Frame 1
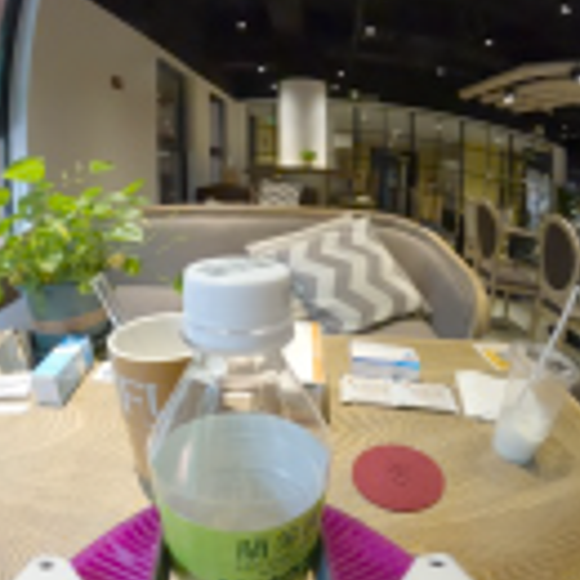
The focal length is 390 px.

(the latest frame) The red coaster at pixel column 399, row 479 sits 310mm from the camera.
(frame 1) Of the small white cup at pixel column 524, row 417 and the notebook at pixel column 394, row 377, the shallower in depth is the small white cup.
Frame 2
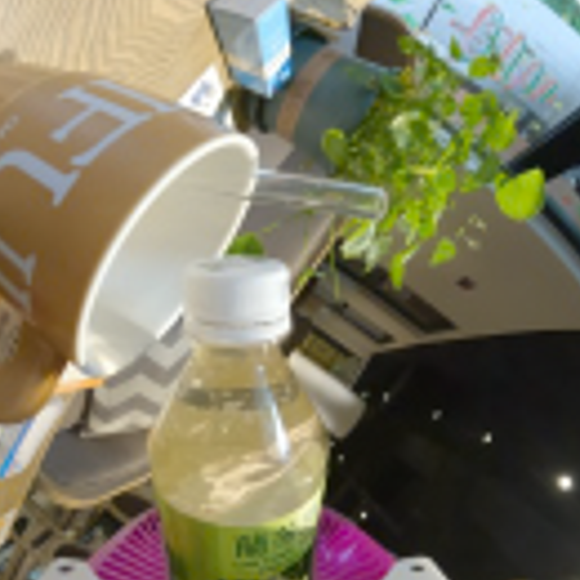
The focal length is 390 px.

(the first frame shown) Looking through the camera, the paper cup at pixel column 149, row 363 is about 238mm away.
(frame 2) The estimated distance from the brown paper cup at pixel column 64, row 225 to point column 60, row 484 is 1044mm.
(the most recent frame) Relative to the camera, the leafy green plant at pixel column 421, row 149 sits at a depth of 311mm.
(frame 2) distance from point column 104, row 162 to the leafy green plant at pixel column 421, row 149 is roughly 297mm
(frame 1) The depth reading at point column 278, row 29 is 3547mm.
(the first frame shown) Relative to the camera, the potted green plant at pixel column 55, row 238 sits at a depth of 430mm.
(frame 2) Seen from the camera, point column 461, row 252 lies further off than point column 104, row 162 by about 2311mm.
